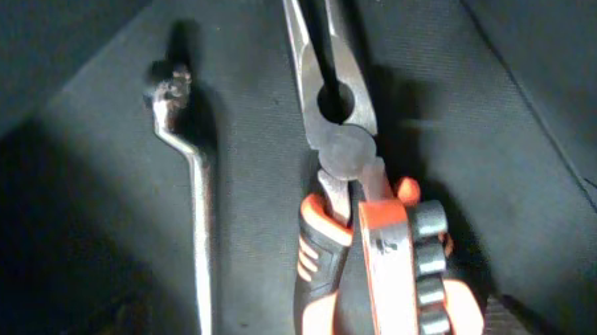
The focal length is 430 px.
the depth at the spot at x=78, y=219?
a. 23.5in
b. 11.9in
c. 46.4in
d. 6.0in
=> d
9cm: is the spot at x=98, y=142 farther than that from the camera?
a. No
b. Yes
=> b
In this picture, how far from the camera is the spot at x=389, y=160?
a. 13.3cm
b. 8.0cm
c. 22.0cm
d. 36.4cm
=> a
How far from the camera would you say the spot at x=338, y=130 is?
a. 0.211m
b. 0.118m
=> b
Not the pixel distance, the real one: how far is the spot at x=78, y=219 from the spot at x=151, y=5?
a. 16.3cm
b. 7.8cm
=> b
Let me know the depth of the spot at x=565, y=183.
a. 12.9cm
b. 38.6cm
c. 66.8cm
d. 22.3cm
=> a
